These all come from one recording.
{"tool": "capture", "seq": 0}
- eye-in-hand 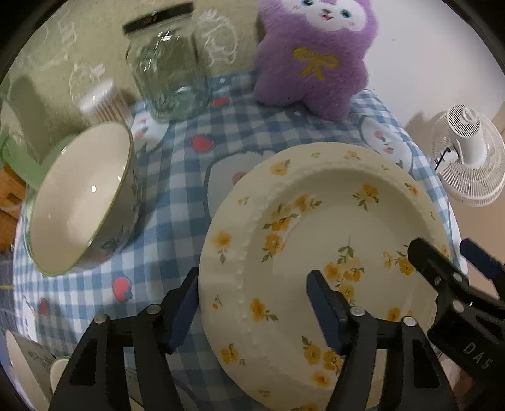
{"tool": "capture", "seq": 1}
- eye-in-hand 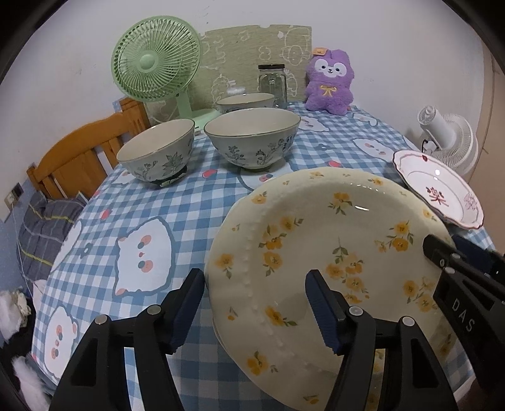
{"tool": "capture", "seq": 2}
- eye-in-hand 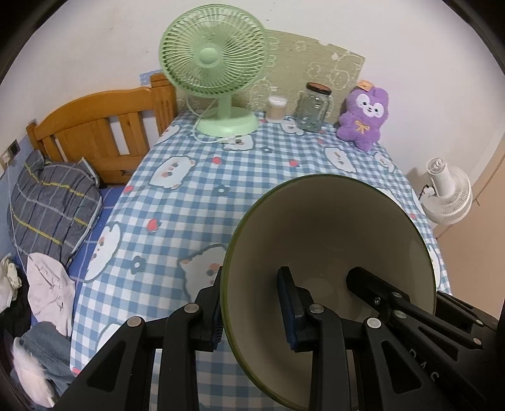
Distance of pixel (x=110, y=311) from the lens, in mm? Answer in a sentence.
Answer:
Pixel (x=110, y=311) lies at roughly 184 mm from the camera.
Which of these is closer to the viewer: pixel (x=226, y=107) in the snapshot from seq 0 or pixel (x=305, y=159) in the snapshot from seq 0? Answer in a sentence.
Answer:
Of pixel (x=226, y=107) in the snapshot from seq 0 and pixel (x=305, y=159) in the snapshot from seq 0, the lower depth value goes to pixel (x=305, y=159) in the snapshot from seq 0.
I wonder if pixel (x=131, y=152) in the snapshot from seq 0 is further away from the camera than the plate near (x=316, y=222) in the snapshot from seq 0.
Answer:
no
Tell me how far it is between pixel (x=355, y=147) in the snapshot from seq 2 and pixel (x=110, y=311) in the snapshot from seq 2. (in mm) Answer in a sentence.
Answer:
The distance separating pixel (x=355, y=147) in the snapshot from seq 2 and pixel (x=110, y=311) in the snapshot from seq 2 is roughly 671 mm.
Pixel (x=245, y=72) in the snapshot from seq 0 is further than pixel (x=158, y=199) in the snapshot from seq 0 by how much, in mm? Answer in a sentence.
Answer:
The extra depth of pixel (x=245, y=72) in the snapshot from seq 0 over pixel (x=158, y=199) in the snapshot from seq 0 is 72 mm.
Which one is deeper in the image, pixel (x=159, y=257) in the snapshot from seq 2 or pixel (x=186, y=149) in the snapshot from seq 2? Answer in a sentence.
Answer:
Depth comparison of pixel (x=186, y=149) in the snapshot from seq 2 and pixel (x=159, y=257) in the snapshot from seq 2: the farther is pixel (x=186, y=149) in the snapshot from seq 2.
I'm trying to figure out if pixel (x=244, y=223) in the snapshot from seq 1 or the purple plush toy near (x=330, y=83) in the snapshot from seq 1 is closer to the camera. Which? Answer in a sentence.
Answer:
Checking pixel (x=244, y=223) in the snapshot from seq 1 against the purple plush toy near (x=330, y=83) in the snapshot from seq 1, the one with less depth is pixel (x=244, y=223) in the snapshot from seq 1.
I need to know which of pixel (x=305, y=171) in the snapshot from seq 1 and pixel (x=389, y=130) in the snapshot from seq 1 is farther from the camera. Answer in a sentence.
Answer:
From the camera's viewpoint, the farther of pixel (x=305, y=171) in the snapshot from seq 1 and pixel (x=389, y=130) in the snapshot from seq 1 is pixel (x=389, y=130) in the snapshot from seq 1.
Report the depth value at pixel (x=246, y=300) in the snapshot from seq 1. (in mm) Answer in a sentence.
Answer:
Seen from the camera, pixel (x=246, y=300) in the snapshot from seq 1 lies at a depth of 99 mm.
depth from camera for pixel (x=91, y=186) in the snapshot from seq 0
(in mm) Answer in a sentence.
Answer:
The camera is separated from pixel (x=91, y=186) in the snapshot from seq 0 by 126 mm.
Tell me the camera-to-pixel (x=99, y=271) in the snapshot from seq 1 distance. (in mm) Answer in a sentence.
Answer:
The z-distance from the camera to pixel (x=99, y=271) in the snapshot from seq 1 is 169 mm.
